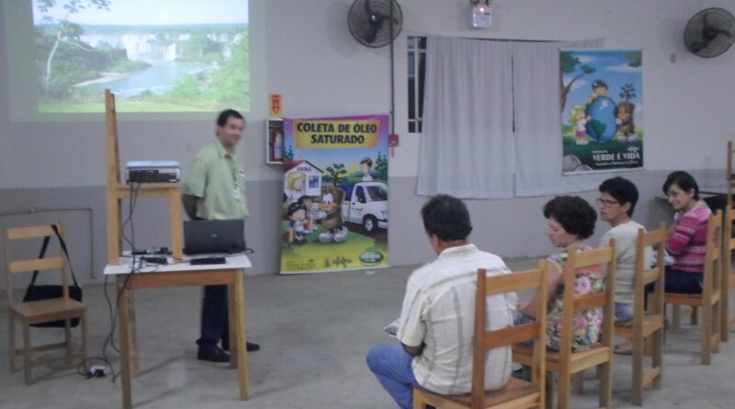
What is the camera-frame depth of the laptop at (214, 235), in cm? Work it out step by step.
Edges: (183, 239), (244, 236)
Actual size across the line of sight ≈ 30.2 cm
Size in the image = sqrt((244 - 183)^2 + (239 - 236)^2) = 61 px
Focal length ≈ 750 px
Depth = focal length * actual size / size in the image = 750 * 30.2 / 61 = 371.3 cm
